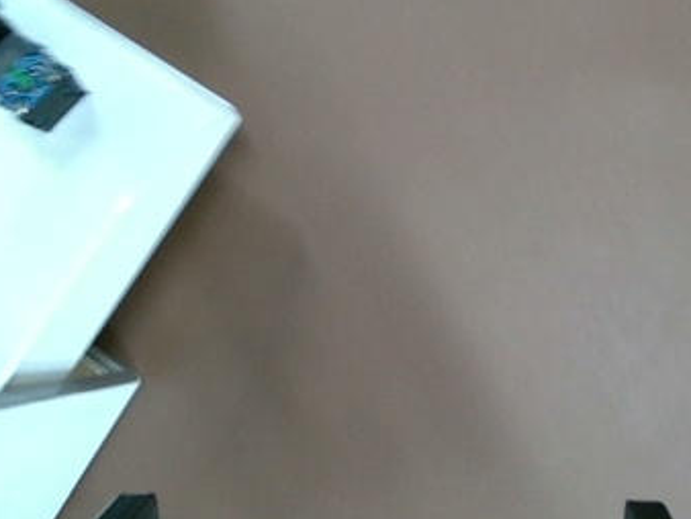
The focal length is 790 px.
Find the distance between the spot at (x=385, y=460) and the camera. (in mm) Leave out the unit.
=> 483
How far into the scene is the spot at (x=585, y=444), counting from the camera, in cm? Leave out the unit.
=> 45.8
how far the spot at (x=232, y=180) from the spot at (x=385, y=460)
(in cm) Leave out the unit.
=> 19.9
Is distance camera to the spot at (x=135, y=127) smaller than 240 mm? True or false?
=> False.
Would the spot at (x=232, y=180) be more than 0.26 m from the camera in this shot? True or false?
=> True.
